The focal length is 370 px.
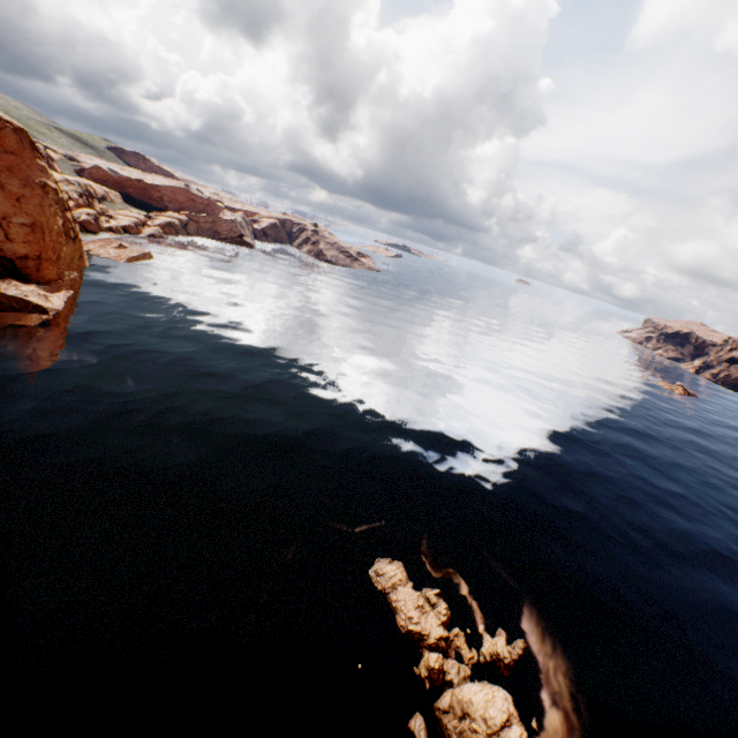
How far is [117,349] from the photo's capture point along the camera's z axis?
39.9 meters

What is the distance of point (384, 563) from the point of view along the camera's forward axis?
24219mm

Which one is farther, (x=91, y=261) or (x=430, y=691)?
(x=91, y=261)

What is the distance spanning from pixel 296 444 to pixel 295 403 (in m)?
7.41

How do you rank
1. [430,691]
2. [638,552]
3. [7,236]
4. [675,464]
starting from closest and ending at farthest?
[430,691]
[638,552]
[7,236]
[675,464]

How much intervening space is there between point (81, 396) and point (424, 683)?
33.2m

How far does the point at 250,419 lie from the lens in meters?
35.0

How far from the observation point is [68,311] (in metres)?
45.0

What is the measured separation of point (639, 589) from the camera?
28516mm

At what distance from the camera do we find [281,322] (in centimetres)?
6253

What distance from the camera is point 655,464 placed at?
167 feet

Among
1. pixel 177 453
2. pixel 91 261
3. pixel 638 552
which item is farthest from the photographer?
pixel 91 261

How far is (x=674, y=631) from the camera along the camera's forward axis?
84.7ft

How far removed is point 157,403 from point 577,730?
3647 cm

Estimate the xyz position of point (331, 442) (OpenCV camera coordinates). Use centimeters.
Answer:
(-357, 698, 3516)

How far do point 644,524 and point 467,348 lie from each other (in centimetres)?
4717

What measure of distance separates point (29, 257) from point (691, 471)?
308 feet

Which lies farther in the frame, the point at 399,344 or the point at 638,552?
the point at 399,344

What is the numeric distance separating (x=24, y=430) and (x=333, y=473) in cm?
2263

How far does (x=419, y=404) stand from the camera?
48.0 m

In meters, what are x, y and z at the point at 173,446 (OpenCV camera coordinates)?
(-15.36, 6.12, 29.00)

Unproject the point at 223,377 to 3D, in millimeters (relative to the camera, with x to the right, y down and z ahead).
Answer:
(-16072, 953, 40656)

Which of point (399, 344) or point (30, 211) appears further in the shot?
point (399, 344)
